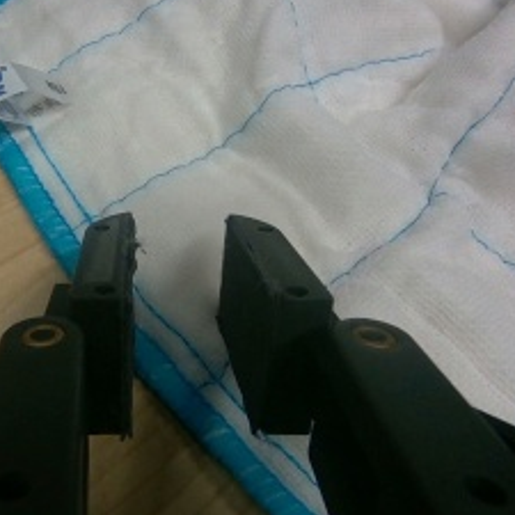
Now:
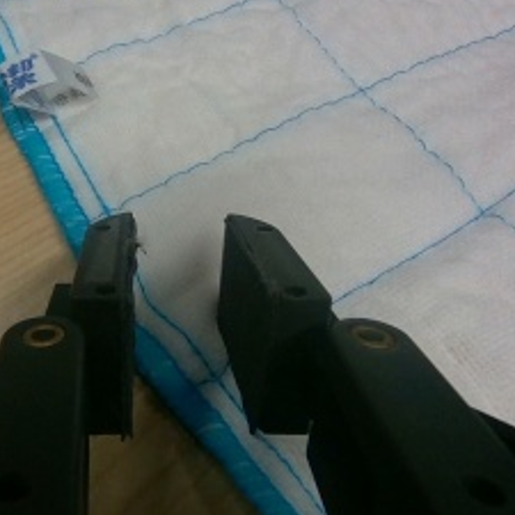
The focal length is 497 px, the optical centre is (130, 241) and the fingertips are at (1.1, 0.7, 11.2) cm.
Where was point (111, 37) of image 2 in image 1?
[79, 38]
